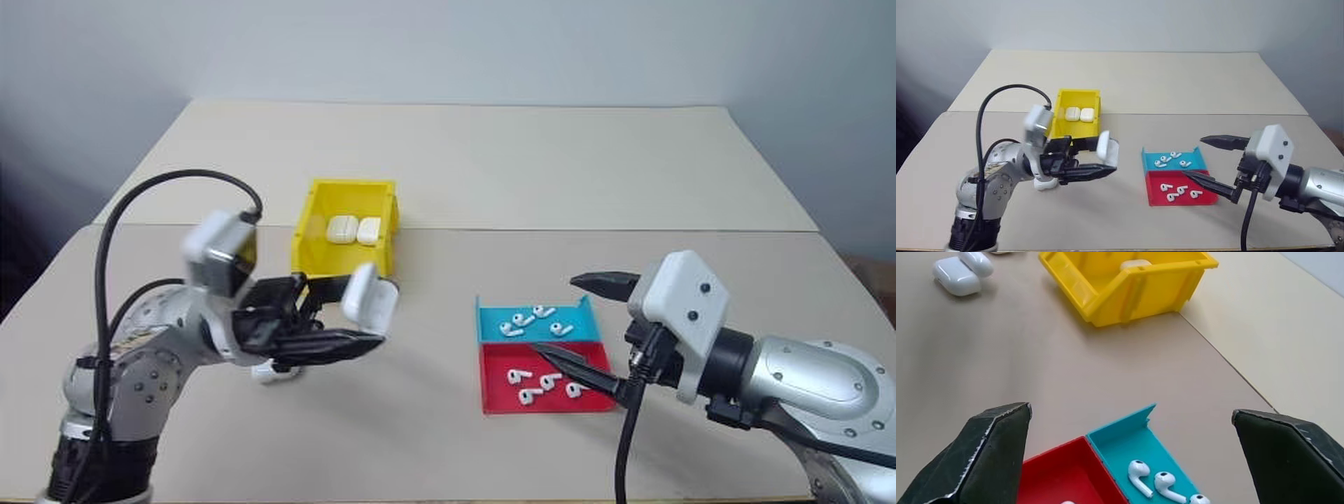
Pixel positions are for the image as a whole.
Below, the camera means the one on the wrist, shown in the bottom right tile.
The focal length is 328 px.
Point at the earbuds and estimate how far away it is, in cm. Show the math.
Pixel: (1164, 488)
Edges: (1159, 472), (1175, 501)
Size in pixels = sqrt((1175 - 1159)^2 + (501 - 472)^2) = 33 px
Actual size: about 2.5 cm
Depth = focal length * actual size / size in pixels = 328 * 2.5 / 33 = 24.8 cm
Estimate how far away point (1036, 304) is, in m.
0.369
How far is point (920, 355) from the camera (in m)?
0.285
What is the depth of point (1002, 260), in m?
0.408
